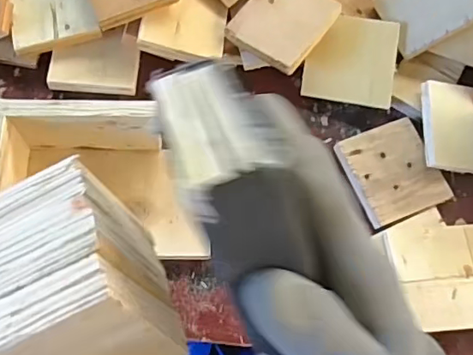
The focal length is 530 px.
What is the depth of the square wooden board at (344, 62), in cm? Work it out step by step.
Edges: (306, 58), (395, 71)
Physical size ≈ 9.4 cm
Size in pixels = √((395 − 306)² + (71 − 58)²) = 90 px
Depth = focal length × physical size ÷ size in pixels = 530 × 9.4 ÷ 90 = 55.4 cm
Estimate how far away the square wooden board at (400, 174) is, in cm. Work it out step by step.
Edges: (372, 129), (414, 215)
Physical size ≈ 9.4 cm
Size in pixels = √((414 − 372)² + (215 − 129)²) = 96 px
Depth = focal length × physical size ÷ size in pixels = 530 × 9.4 ÷ 96 = 51.9 cm
